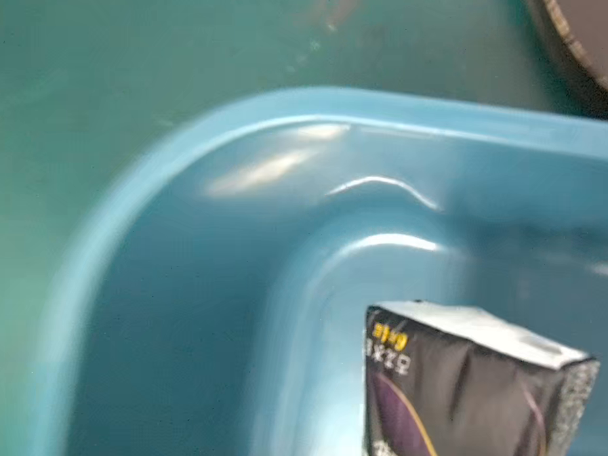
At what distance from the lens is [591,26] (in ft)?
0.37

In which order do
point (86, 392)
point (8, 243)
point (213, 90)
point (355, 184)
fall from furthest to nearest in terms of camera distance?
point (8, 243) > point (213, 90) > point (355, 184) > point (86, 392)

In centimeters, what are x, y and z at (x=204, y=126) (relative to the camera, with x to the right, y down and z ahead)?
(-1.6, -1.6, 9.1)

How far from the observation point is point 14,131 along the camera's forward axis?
19.7 cm

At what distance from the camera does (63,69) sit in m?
0.19

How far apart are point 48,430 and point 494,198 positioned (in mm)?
100

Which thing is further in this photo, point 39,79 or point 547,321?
point 39,79

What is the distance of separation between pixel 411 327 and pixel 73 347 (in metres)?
0.06

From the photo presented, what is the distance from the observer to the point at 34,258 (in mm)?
188

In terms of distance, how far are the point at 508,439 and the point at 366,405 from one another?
0.03 metres

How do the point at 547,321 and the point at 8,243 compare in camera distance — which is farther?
the point at 8,243

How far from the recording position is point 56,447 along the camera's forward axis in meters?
0.09

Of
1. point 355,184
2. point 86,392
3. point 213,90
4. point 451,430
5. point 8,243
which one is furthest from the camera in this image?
point 8,243

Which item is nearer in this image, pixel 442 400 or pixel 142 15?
pixel 442 400

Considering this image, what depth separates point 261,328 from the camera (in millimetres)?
138

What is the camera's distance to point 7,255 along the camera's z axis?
19.1cm

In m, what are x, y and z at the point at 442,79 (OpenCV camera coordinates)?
(0.046, -0.045, 0.144)

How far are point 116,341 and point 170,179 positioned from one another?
3.1cm

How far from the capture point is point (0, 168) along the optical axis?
19.7 centimetres

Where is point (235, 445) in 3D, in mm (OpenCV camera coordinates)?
(-19, 61, 135)

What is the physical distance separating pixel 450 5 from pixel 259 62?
67 mm

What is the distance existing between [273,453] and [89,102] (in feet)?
0.43

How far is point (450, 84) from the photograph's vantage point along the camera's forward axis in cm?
14.3
